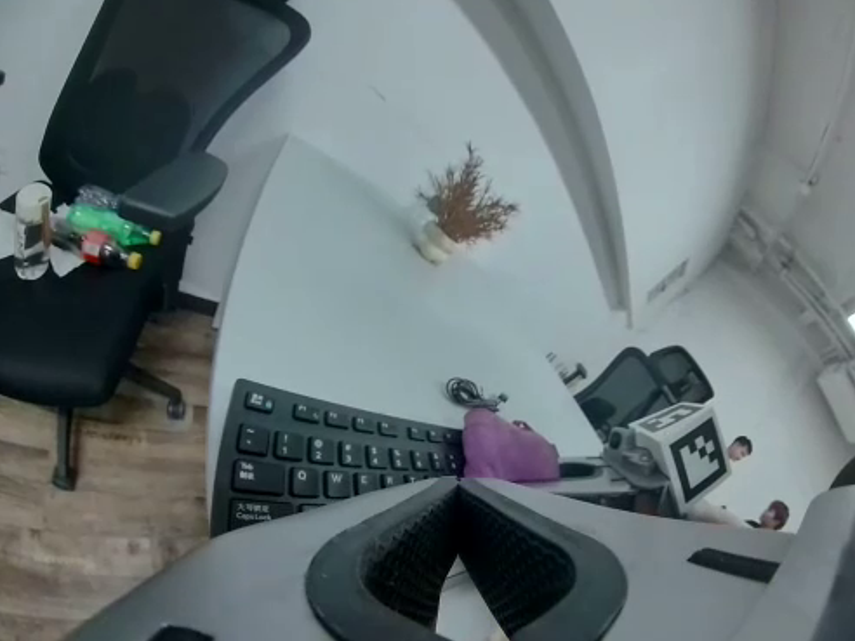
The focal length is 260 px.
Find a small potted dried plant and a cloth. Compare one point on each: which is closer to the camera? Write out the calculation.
Small potted dried plant: at (463, 202), depth ≈ 56.4 cm
Cloth: at (501, 450), depth ≈ 22.5 cm
Depths: 22.5 < 56.4
Answer: cloth
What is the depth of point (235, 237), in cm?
67.1
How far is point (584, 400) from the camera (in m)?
1.255
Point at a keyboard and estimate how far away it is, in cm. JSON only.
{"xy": [292, 452], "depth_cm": 12.2}
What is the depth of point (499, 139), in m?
0.773
